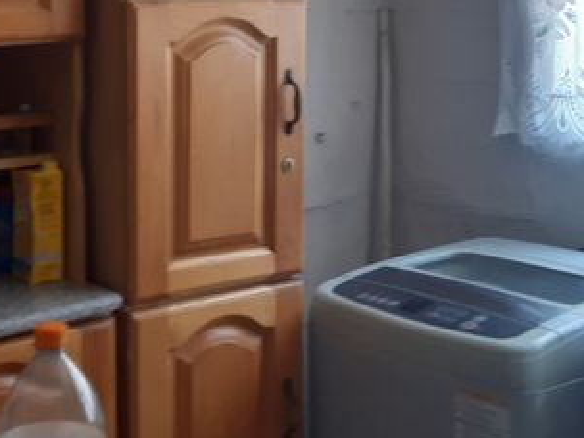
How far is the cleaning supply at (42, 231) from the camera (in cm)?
199.0
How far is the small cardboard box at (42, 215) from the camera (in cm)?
199.0
